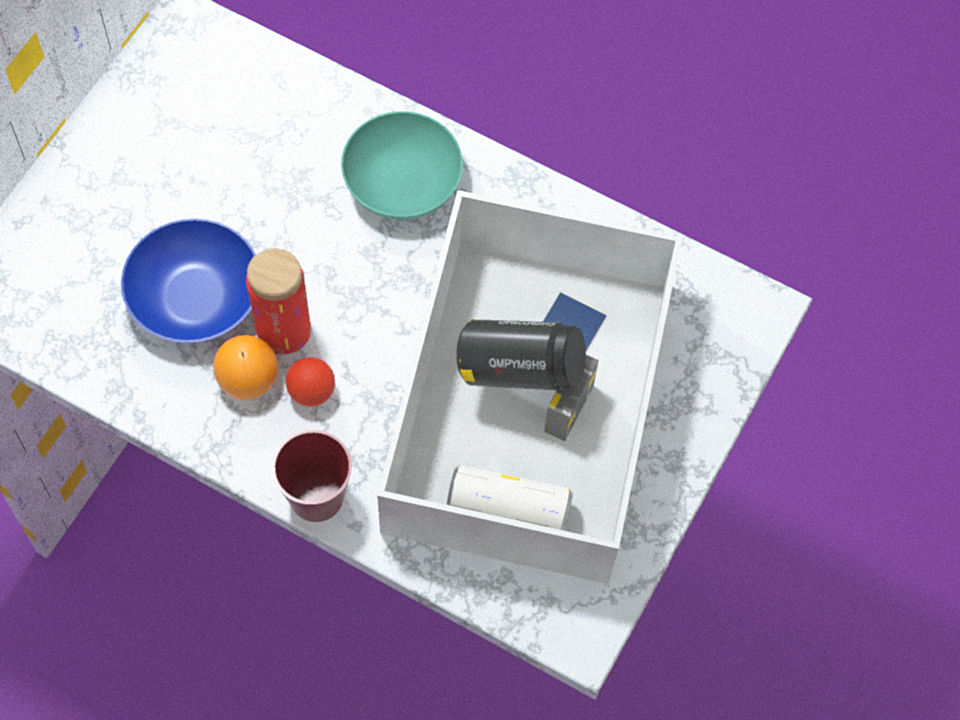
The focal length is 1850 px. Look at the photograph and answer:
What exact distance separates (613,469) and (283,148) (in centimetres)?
57.3

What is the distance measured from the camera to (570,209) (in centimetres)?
224.5

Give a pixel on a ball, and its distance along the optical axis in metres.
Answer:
(310, 381), 2.082 metres

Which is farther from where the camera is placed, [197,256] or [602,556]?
[197,256]

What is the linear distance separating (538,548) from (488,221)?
39.9cm

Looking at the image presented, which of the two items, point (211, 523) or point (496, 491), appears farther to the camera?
point (211, 523)

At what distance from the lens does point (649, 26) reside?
11.104 feet

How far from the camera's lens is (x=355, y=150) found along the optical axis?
7.351ft

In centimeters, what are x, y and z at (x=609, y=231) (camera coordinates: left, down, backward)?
(-14.7, -14.6, -210.9)

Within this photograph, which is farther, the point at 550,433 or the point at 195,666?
the point at 195,666

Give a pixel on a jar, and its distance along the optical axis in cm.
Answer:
(279, 300), 203.1 cm

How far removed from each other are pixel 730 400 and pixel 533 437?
23.4 cm

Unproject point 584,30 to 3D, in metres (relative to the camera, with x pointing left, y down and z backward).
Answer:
(-0.190, -0.600, -3.377)

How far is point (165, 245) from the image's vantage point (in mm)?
2186

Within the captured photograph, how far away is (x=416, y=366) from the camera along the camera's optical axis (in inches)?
79.55

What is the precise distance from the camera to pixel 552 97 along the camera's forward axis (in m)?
3.32

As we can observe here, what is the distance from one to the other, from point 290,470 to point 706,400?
1.594ft

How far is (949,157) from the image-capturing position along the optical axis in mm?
3283

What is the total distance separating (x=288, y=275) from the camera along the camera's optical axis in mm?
2026
